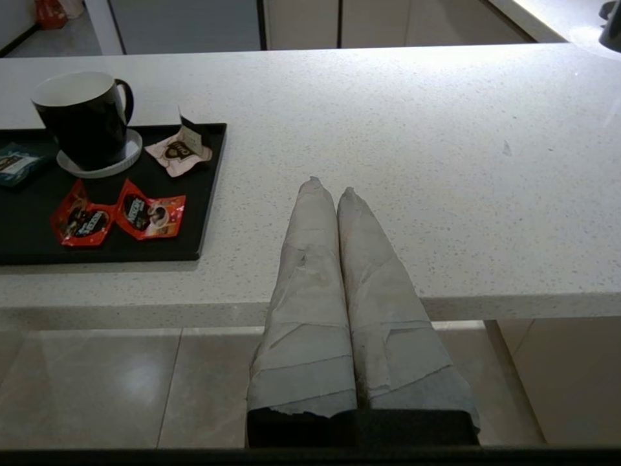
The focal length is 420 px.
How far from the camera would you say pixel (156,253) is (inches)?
15.1 inches
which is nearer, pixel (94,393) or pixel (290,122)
pixel (290,122)
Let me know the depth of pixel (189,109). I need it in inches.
22.9 inches
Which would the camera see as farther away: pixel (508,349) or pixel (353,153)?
pixel (508,349)
